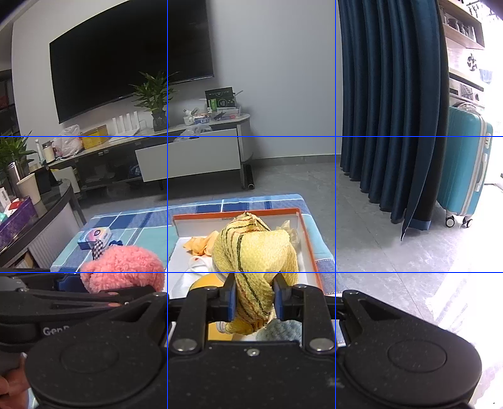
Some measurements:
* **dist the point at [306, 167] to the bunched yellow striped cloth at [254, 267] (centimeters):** 173.6
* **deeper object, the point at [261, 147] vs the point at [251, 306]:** point at [261, 147]
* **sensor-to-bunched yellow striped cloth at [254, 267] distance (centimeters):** 11.7
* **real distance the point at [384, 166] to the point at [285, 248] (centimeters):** 120.5
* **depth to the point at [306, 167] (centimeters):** 174.8
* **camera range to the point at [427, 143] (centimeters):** 69.0
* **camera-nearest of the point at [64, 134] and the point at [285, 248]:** point at [285, 248]
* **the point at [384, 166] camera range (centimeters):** 108.1
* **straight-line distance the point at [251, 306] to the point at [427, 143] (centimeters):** 95.0
